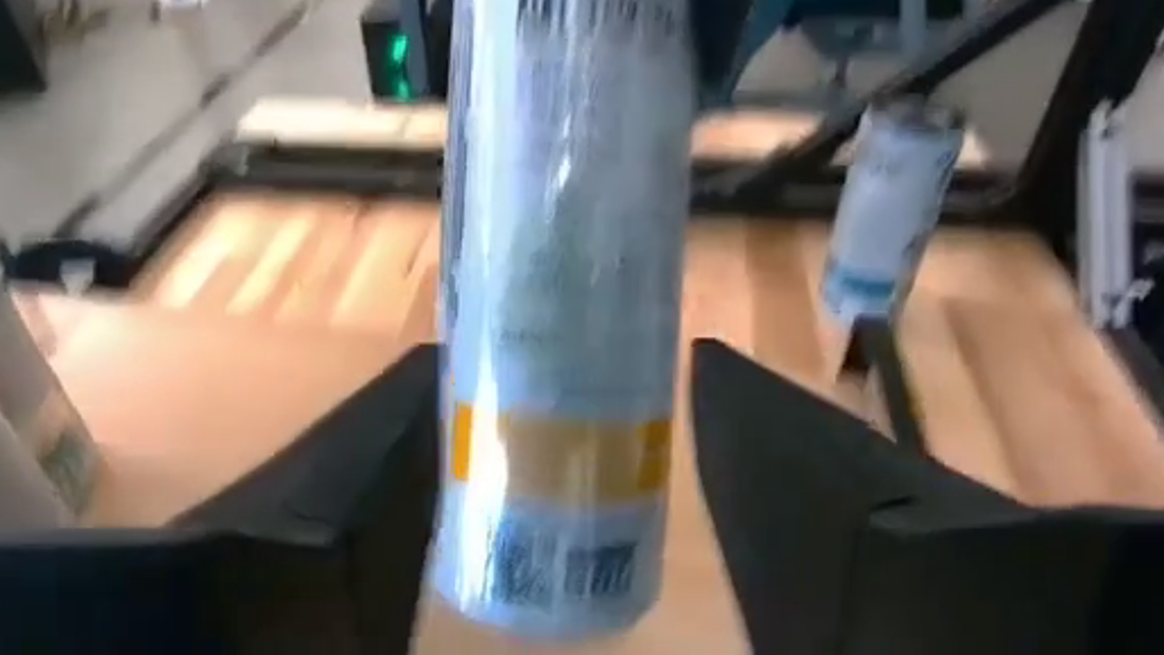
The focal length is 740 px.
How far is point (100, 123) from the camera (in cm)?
284.5
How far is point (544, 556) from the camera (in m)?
0.095
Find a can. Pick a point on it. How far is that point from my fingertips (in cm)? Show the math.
Where the fingertips would meet: at (564, 381), depth ≈ 11.0 cm
Can: at (911, 132), depth ≈ 42.4 cm
Ahead = object depth − fingertip depth = 42.4 − 11.0 = 31.4 cm
Right of the fingertips ≈ 23.2 cm
Down from the fingertips ≈ -8.9 cm
Straight-line distance = √(ahead² + right² + down²) = √(31.4² + 23.2² + (-8.9)²) = 40.0 cm
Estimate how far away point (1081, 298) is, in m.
0.521
